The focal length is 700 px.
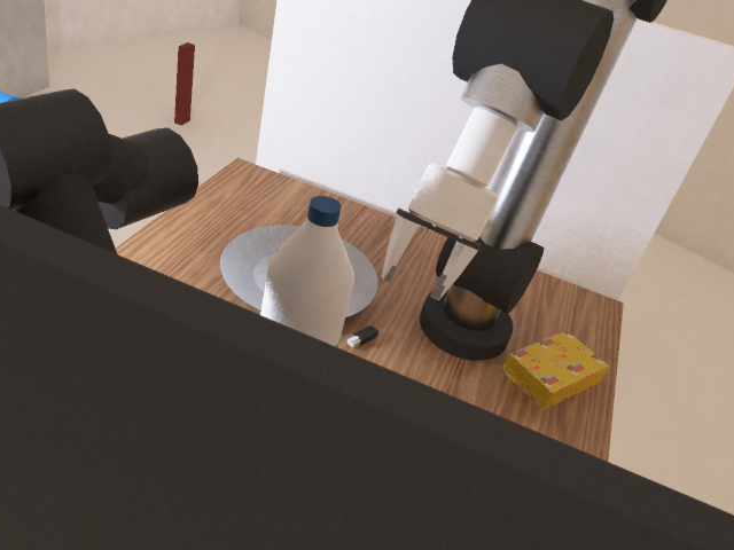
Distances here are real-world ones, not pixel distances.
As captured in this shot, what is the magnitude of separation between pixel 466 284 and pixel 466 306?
0.040 metres

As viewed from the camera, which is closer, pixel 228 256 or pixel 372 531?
pixel 372 531

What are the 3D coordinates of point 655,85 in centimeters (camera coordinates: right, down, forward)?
(46.0, -30.3, 112.5)

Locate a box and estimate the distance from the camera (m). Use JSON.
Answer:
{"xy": [554, 369], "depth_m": 0.971}

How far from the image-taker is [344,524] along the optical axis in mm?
273

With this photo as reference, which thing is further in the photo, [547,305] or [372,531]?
[547,305]

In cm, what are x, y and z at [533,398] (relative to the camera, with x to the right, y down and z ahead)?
(22.8, 16.9, 96.0)

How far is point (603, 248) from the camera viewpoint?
1.293 meters

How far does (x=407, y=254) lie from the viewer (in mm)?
1188

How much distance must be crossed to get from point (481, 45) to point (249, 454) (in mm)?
485

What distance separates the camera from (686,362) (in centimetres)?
257.8

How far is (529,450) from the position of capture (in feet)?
0.767

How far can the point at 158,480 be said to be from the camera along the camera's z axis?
0.996ft

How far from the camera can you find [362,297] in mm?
1040

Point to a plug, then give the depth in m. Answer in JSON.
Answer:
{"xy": [362, 336], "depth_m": 0.975}

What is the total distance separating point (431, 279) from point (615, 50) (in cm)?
45.5

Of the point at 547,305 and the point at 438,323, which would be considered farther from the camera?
the point at 547,305

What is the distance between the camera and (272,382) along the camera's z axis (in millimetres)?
246

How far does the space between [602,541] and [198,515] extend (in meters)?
0.171
